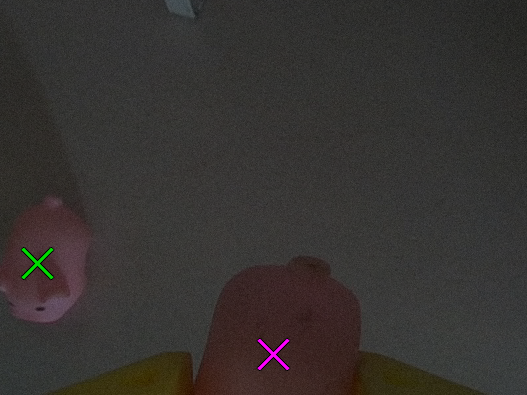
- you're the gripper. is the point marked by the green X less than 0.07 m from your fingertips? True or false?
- False.
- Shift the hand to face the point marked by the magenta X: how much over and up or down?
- That's 0.000 m right and 0.012 m up.
